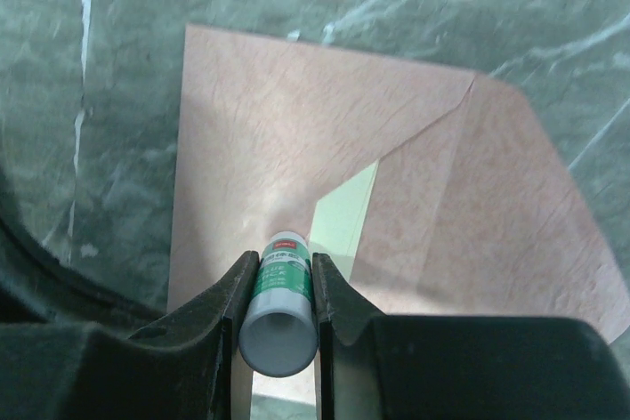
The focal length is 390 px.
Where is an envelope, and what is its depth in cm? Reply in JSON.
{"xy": [456, 230], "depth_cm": 16.2}
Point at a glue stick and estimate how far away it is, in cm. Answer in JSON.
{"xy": [277, 333], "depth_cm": 9.8}
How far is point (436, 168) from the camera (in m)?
0.155
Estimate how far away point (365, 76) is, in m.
0.147
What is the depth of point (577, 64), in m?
0.142
